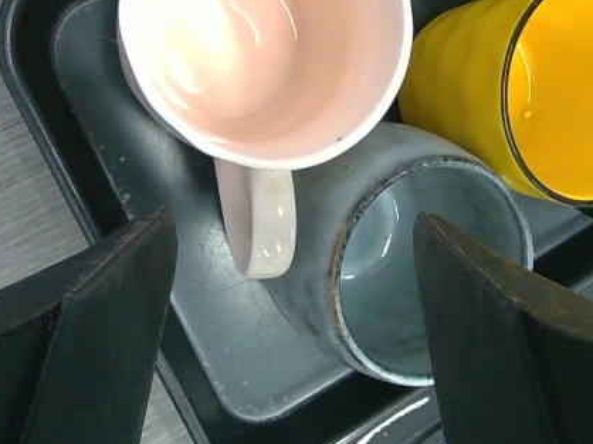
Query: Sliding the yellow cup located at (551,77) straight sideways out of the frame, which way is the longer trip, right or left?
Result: left
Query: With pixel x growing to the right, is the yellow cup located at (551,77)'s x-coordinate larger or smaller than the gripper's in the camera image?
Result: larger
